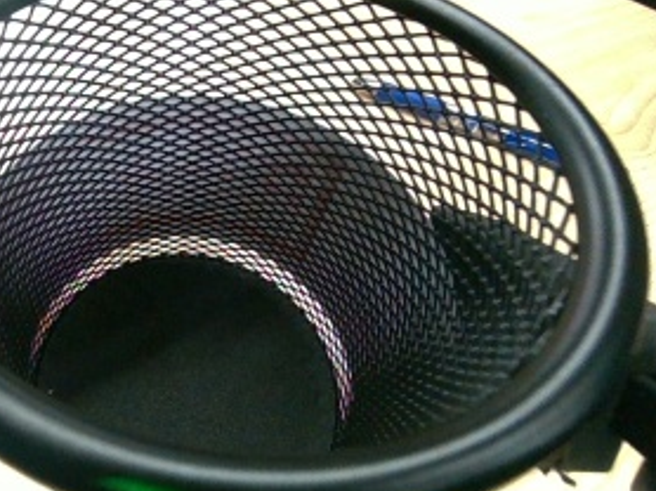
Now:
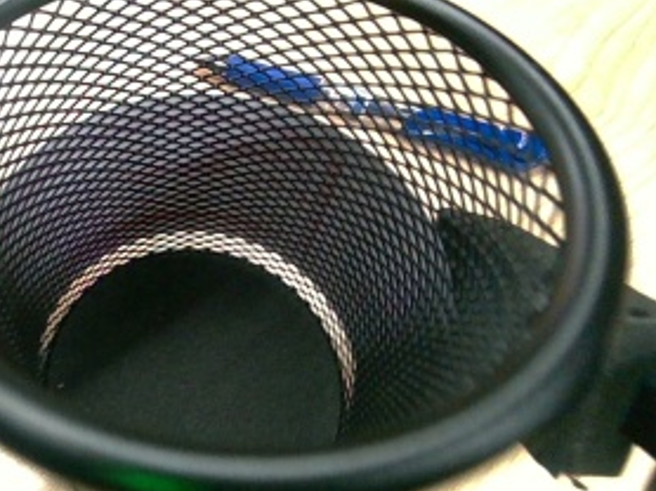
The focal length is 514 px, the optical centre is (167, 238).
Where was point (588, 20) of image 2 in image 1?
[638, 81]
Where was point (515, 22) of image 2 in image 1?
[583, 77]
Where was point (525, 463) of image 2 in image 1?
hidden
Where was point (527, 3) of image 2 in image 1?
[592, 65]
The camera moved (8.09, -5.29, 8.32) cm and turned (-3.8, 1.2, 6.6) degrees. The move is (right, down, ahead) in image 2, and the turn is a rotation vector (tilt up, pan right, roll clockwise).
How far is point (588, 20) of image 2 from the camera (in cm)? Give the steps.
Match in image 1: (638, 81)
Lens distortion: small
With the camera's turn undone = (638, 81) rotated by (3.8, -1.2, -6.6) degrees = (607, -7)
Disparity in y = -7 − 20 = -27 px
Pixels from centre = -7 − 238 = -245 px
Depth = (focal length × move down − pixels from centre × move ahead) ÷ disparity = (514 × (-5.29) − (-245) × 8.32) ÷ (-27) = (-2719.06 − (-2038.4)) ÷ (-27) = -680.66 ÷ (-27) = 25.2 cm
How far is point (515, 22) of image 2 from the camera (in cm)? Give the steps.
Match in image 1: (583, 77)
Lens distortion: small
With the camera's turn undone = (583, 77) rotated by (3.8, -1.2, -6.6) degrees = (553, -5)
Disparity in x = 553 − 515 = 38 px
Pixels from centre = 553 − 167 = 386 px
Depth = (focal length × move right − pixels from centre × move ahead) ÷ disparity = (514 × 8.09 − 386 × 8.32) ÷ 38 = (4158.26 − 3211.52) ÷ 38 = 946.74 ÷ 38 = 24.9 cm
